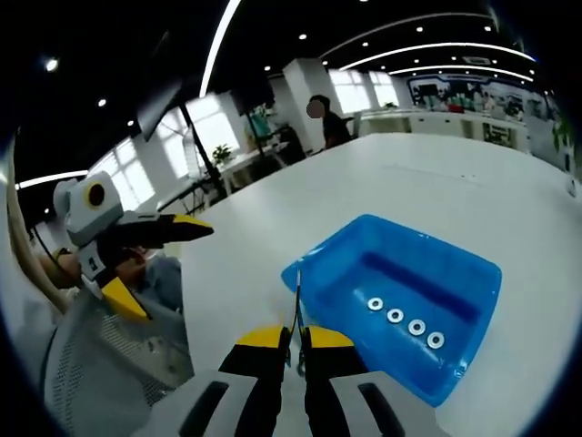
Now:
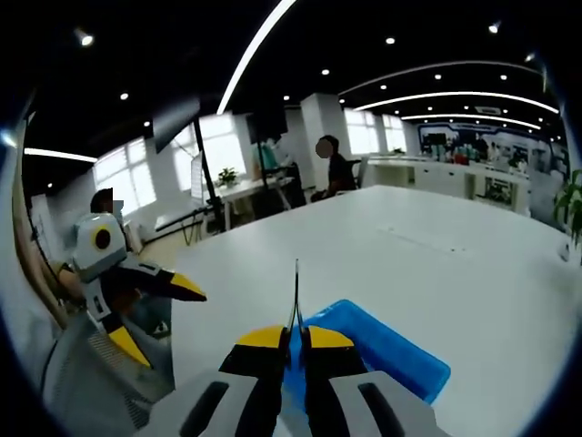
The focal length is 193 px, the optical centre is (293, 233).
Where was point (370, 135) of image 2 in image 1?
[359, 92]
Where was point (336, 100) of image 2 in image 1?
[319, 63]
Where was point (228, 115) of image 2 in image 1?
[212, 95]
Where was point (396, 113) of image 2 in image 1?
[383, 68]
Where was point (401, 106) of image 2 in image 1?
[386, 61]
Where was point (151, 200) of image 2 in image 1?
[150, 195]
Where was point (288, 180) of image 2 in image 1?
[284, 145]
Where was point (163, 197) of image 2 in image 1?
[160, 186]
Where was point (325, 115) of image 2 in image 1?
[310, 78]
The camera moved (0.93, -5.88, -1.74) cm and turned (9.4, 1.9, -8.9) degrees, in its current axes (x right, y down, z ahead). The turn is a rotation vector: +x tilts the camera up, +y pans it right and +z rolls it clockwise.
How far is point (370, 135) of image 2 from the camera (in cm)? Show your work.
Same point in image 1: (359, 92)
Lens distortion: too large to triangulate
Estimated depth ≈ 483.7 cm
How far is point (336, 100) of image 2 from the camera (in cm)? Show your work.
Same point in image 1: (319, 63)
Lens distortion: too large to triangulate
Estimated depth ≈ 333.0 cm
